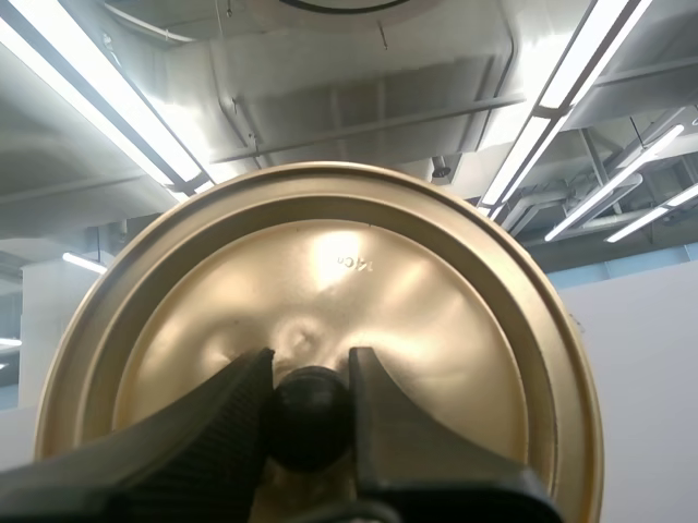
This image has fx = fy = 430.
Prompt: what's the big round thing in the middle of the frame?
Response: a shiny gold metal lid

Prompt: The spot at (649, 288) farther than the black knob @ (311, 420) by?
Response: About 0.38 m further away.

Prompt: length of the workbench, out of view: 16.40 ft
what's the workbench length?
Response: 16.40 ft

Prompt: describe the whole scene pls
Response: A round, gold-coloured metal lid fills most of the view, with two dark gripper fingers on either side of its black knob. Behind it is an indoor space with an exposed grey ceiling, ducts and pipes, and long bright strip lights. Plain pale walls or panels are visible at the sides.

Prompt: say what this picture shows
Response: A wrist or gripper camera view of a round gold metal lid with a dark knob between the gripper fingers, under a ceiling with bright strip lights.

